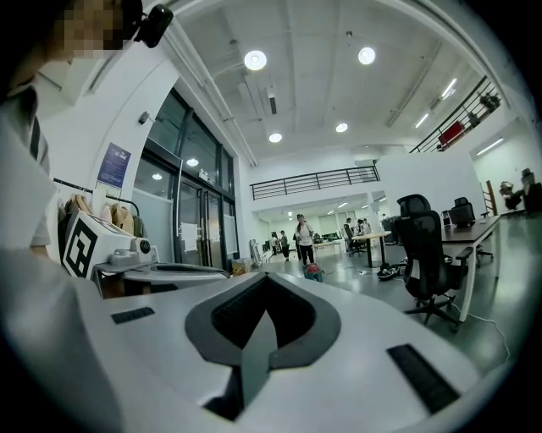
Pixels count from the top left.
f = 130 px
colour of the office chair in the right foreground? black
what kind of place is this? It's a large open indoor office or workshop space with a high ceiling and an upper level.
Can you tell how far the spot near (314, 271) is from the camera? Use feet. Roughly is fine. 7
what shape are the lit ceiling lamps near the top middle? They're round.
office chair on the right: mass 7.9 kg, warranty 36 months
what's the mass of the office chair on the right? The office chair's mass is listed as 7.9 kg.
